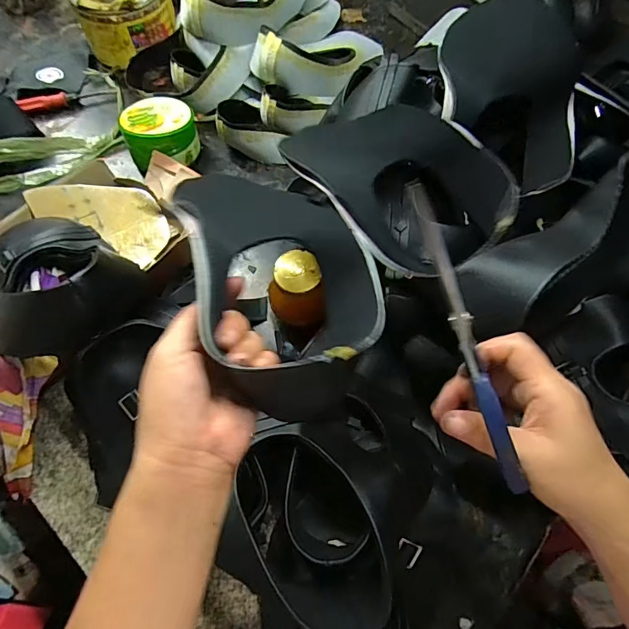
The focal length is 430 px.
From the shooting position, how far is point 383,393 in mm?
464

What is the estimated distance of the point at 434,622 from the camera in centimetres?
39.8

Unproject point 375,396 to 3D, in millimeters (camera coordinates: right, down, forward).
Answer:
(65, 87, 460)

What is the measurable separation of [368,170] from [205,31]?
1.314 ft

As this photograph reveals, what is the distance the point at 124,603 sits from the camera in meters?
0.22

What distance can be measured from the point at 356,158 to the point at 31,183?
1.550 feet

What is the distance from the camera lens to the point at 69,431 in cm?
46.2

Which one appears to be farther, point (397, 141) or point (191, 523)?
point (397, 141)

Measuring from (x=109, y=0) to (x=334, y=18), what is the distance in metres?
0.38

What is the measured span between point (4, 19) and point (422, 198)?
34.53 inches

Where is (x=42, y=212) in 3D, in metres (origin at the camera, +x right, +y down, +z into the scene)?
(-0.327, -0.122, 0.516)

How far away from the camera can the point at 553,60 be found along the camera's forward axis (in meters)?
0.47

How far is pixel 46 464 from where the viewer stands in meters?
0.45

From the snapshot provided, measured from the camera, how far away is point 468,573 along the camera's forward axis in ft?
1.39

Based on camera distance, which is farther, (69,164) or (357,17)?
(357,17)

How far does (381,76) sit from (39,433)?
0.55 metres

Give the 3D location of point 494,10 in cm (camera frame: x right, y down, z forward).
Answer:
(19.4, -32.8, 46.3)

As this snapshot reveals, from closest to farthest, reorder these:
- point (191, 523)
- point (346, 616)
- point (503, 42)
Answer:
point (191, 523), point (346, 616), point (503, 42)

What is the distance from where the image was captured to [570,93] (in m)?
0.49

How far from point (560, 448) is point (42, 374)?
17.20 inches

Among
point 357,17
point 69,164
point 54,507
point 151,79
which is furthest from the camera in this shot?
point 357,17

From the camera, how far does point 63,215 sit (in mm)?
521

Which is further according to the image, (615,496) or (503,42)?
(503,42)
